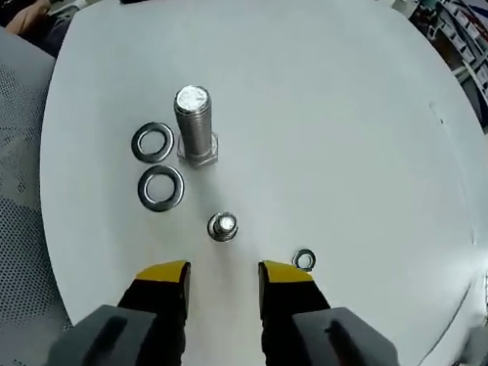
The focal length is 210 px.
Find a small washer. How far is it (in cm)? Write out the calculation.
Location: (159, 169)
Edge pixels: (160, 164), (160, 211)
Size in pixels = 211 - 164 = 47 px
Real size ≈ 3.5 cm
Depth = focal length * real size / size in pixels = 210 * 3.5 / 47 = 15.6 cm
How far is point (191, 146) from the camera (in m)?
0.129
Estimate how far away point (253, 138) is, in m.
0.163
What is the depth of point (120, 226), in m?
0.138
